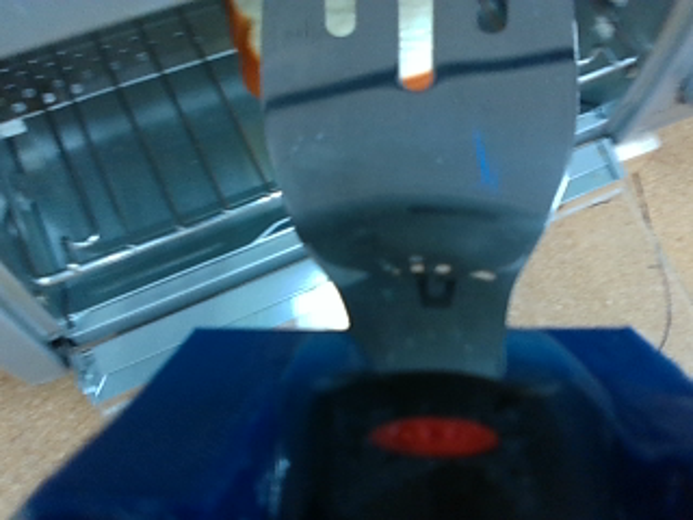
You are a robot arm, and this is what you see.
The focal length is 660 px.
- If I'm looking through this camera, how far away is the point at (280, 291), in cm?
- ~30.3cm
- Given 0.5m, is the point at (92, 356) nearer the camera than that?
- yep
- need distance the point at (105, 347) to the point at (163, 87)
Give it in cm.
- ~11.6cm
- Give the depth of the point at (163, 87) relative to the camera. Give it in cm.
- ~29.4cm
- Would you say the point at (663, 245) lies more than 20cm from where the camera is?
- yep
